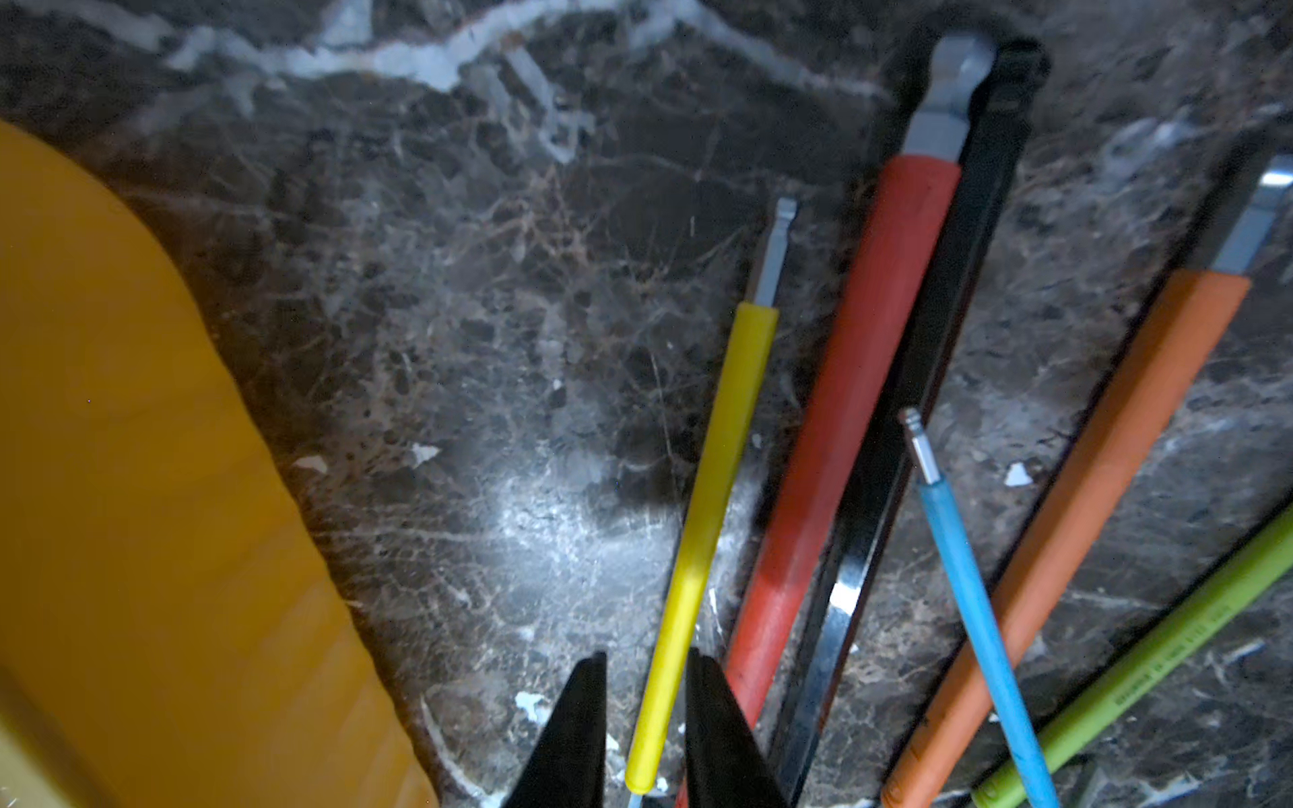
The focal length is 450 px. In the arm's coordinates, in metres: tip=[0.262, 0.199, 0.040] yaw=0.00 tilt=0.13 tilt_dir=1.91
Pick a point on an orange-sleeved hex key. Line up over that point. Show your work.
Orange-sleeved hex key: at (1091, 490)
Spot straight below the gripper: (647, 568)
Gap right in the picture ~ 0.102 m
Gap up in the picture ~ 0.030 m
Picture right, in the arm's axes = (cos(yaw), sin(yaw)) = (cos(0.00), sin(0.00)) = (1.000, 0.000)
Picture up, in the arm's axes = (-sin(yaw), cos(yaw)) = (0.000, 1.000)
Move = gap right * picture right + gap up * picture up = 0.102 * (1.000, 0.000) + 0.030 * (0.000, 1.000) = (0.102, 0.030) m
Goal = tip + move = (0.262, 0.199) + (0.102, 0.030) = (0.364, 0.229) m
Length of the move = sqrt(0.102**2 + 0.030**2) = 0.106 m
Lined up before the move (within 0.02 m)? 0.106 >= 0.02, so no
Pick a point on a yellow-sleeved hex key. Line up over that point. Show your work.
Yellow-sleeved hex key: at (708, 503)
Spot straight below the gripper: (647, 568)
Gap right in the picture ~ 0.014 m
Gap up in the picture ~ 0.024 m
Picture right, in the arm's axes = (cos(yaw), sin(yaw)) = (cos(0.00), sin(0.00)) = (1.000, 0.000)
Picture up, in the arm's axes = (-sin(yaw), cos(yaw)) = (0.000, 1.000)
Move = gap right * picture right + gap up * picture up = 0.014 * (1.000, 0.000) + 0.024 * (0.000, 1.000) = (0.014, 0.024) m
Goal = tip + move = (0.262, 0.199) + (0.014, 0.024) = (0.276, 0.223) m
Length of the move = sqrt(0.014**2 + 0.024**2) = 0.028 m
Lined up before the move (within 0.02 m)? 0.028 >= 0.02, so no
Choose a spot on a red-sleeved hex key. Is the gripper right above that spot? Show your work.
Red-sleeved hex key: at (839, 419)
Spot straight below the gripper: (647, 568)
Gap right in the picture ~ 0.042 m
Gap up in the picture ~ 0.045 m
Picture right, in the arm's axes = (cos(yaw), sin(yaw)) = (cos(0.00), sin(0.00)) = (1.000, 0.000)
Picture up, in the arm's axes = (-sin(yaw), cos(yaw)) = (0.000, 1.000)
Move = gap right * picture right + gap up * picture up = 0.042 * (1.000, 0.000) + 0.045 * (0.000, 1.000) = (0.042, 0.045) m
Goal = tip + move = (0.262, 0.199) + (0.042, 0.045) = (0.304, 0.244) m
Length of the move = sqrt(0.042**2 + 0.045**2) = 0.062 m
Lined up (within 0.02 m)? 0.062 >= 0.02, so no
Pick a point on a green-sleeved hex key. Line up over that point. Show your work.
Green-sleeved hex key: at (1153, 652)
Spot straight below the gripper: (647, 568)
Gap right in the picture ~ 0.139 m
Gap up in the picture ~ -0.018 m
Picture right, in the arm's axes = (cos(yaw), sin(yaw)) = (cos(0.00), sin(0.00)) = (1.000, 0.000)
Picture up, in the arm's axes = (-sin(yaw), cos(yaw)) = (0.000, 1.000)
Move = gap right * picture right + gap up * picture up = 0.139 * (1.000, 0.000) + (-0.018) * (0.000, 1.000) = (0.139, -0.018) m
Goal = tip + move = (0.262, 0.199) + (0.139, -0.018) = (0.401, 0.181) m
Length of the move = sqrt(0.139**2 + (-0.018)**2) = 0.140 m
Lined up before the move (within 0.02 m)? 0.140 >= 0.02, so no
